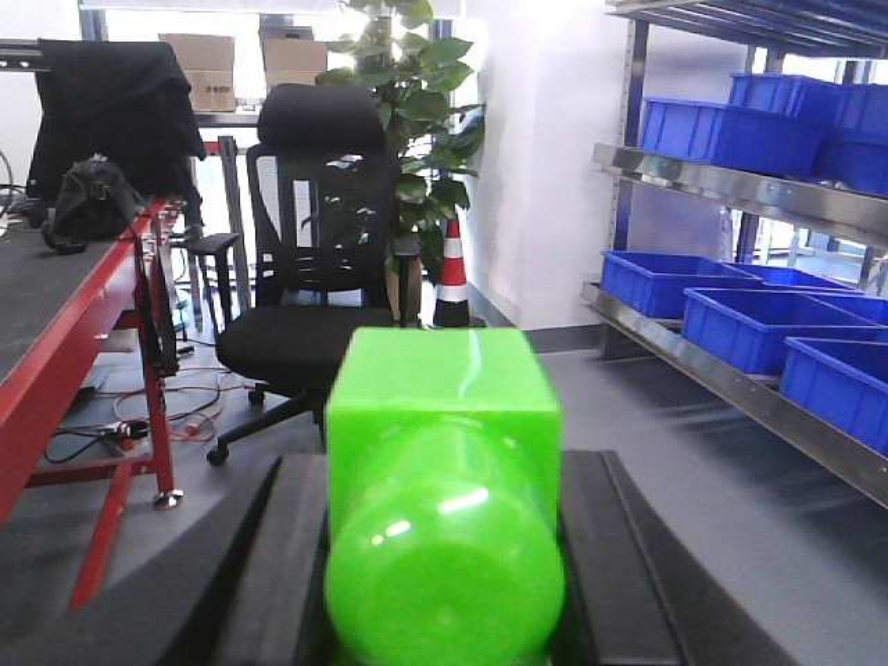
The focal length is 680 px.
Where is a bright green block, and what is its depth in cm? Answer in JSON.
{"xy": [444, 484], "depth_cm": 7.7}
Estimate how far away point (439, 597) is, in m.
0.075
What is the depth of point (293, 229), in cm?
222.5
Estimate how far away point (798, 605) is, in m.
1.536
